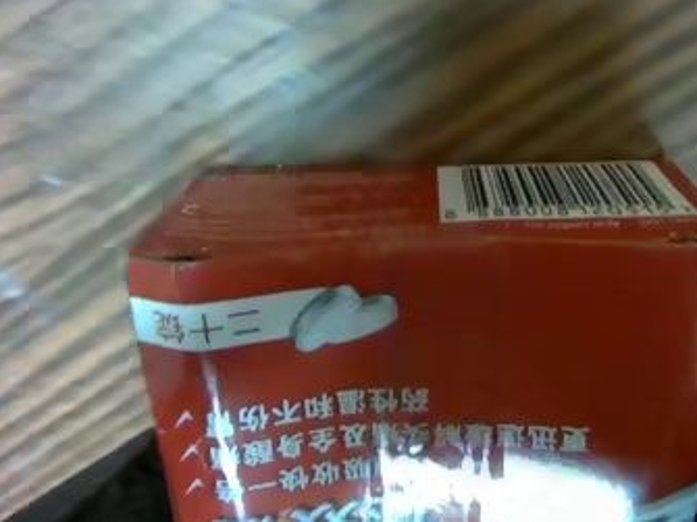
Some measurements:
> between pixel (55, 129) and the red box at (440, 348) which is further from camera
Pixel (55, 129) is the farther one.
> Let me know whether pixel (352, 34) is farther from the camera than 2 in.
yes
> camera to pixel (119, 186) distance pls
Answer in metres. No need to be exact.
About 0.11 m.
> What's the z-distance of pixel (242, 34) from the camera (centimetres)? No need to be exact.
Pixel (242, 34) sits about 10 cm away.
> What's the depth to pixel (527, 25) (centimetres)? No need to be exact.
9 cm from the camera.
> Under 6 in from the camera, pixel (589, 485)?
yes
